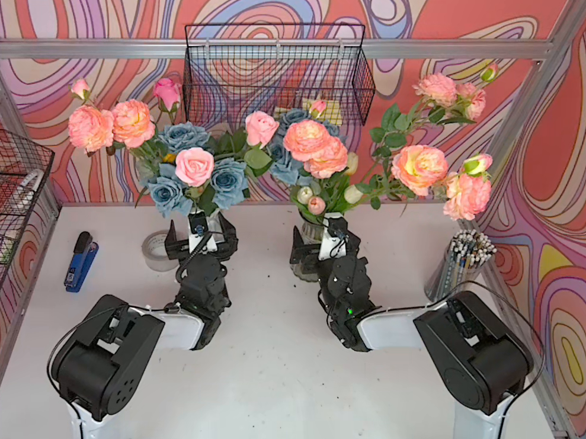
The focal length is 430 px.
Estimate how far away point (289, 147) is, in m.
0.740
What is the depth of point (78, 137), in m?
0.651
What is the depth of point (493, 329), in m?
0.550
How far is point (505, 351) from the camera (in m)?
0.536
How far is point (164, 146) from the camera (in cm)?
74.1
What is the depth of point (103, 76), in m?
0.979
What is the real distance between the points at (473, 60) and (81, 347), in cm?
98.4
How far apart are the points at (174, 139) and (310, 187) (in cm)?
27.4
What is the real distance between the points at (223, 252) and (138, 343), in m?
0.348
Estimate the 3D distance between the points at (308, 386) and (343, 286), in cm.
27.2
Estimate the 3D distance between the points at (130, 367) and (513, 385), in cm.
46.5
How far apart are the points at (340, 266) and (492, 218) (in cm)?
66.9
